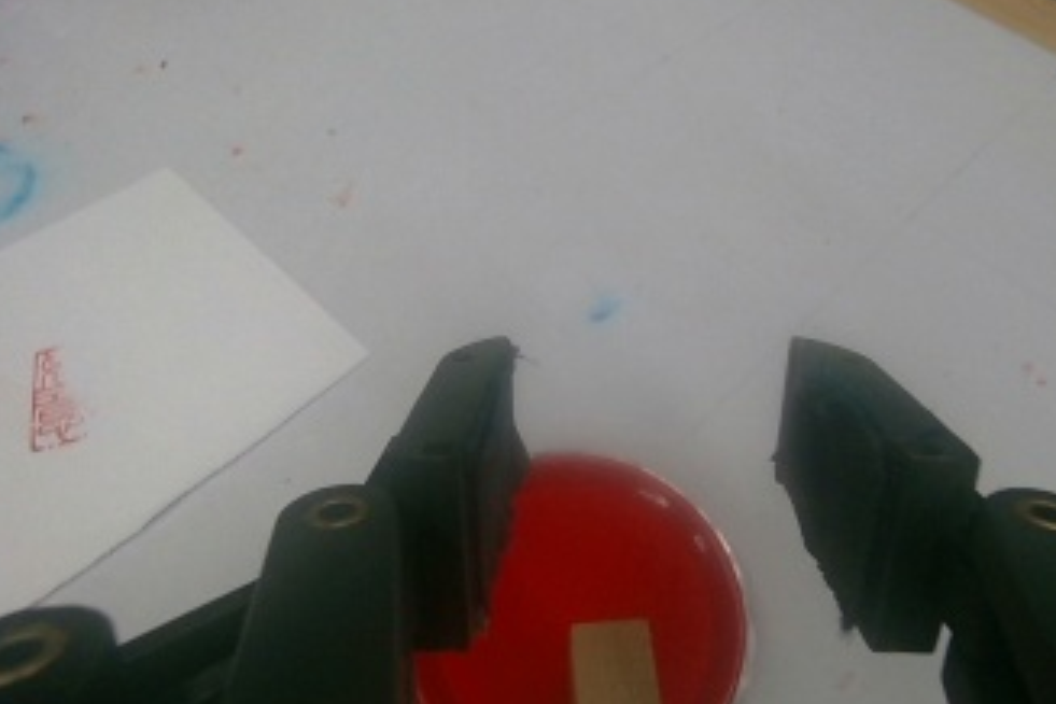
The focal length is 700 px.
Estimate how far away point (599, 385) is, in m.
0.204
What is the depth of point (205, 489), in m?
0.175
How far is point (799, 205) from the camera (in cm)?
25.3
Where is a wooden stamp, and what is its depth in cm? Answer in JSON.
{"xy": [615, 692], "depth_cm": 12.4}
